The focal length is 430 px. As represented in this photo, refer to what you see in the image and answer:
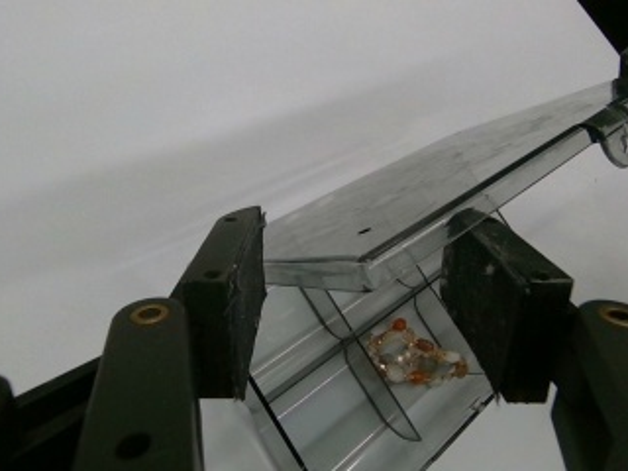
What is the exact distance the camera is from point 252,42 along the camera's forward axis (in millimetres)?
301

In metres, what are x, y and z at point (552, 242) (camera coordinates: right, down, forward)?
(0.191, 0.006, 0.340)

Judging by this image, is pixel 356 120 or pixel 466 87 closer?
pixel 356 120

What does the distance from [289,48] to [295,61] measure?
0.043 ft

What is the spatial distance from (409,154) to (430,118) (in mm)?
45

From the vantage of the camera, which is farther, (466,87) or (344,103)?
(466,87)

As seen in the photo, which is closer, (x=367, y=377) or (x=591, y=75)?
(x=367, y=377)

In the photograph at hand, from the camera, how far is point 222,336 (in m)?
0.076

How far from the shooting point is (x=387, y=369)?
0.240 metres

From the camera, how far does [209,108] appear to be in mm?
266

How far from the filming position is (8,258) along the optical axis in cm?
19.6

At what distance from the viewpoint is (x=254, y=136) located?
10.65 inches

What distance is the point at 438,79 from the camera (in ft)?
1.182

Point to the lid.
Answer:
(444, 177)

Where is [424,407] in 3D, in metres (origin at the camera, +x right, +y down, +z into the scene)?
(0.064, 0.099, 0.244)

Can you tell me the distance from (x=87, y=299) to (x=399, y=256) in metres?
0.176

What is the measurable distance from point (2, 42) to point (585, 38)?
1.794 feet

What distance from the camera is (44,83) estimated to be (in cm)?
23.4
